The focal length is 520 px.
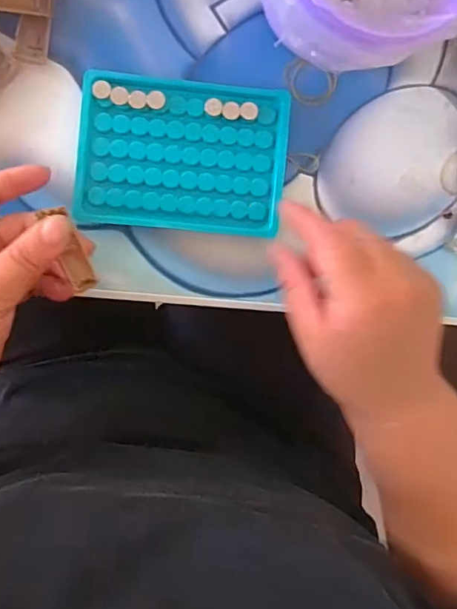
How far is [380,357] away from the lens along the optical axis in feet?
0.954

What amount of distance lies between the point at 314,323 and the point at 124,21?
221 mm

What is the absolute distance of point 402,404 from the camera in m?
0.305

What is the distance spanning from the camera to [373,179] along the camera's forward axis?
0.356 m

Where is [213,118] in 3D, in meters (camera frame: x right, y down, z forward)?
(-0.011, -0.122, 0.318)

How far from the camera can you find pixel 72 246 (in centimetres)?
27.6

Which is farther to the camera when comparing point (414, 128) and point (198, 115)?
point (414, 128)

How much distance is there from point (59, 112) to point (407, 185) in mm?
239

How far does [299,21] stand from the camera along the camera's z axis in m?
0.258

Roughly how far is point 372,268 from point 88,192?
173mm

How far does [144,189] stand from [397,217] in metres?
0.174

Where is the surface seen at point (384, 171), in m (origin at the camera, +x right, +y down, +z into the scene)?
(0.104, -0.095, 0.357)

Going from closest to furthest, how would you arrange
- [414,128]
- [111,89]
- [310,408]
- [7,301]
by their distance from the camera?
[7,301], [111,89], [414,128], [310,408]

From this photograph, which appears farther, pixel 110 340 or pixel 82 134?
pixel 110 340

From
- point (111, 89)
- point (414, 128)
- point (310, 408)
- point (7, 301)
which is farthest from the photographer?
point (310, 408)

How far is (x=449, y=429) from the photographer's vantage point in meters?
0.324

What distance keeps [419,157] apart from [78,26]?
0.802ft

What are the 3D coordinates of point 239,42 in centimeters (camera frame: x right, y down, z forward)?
(0.6, -17.5, 32.1)

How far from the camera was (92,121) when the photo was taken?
303 mm

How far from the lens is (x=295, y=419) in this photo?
386mm

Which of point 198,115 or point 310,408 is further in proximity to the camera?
point 310,408

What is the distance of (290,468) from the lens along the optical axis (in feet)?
1.172

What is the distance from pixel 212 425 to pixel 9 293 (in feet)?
0.592
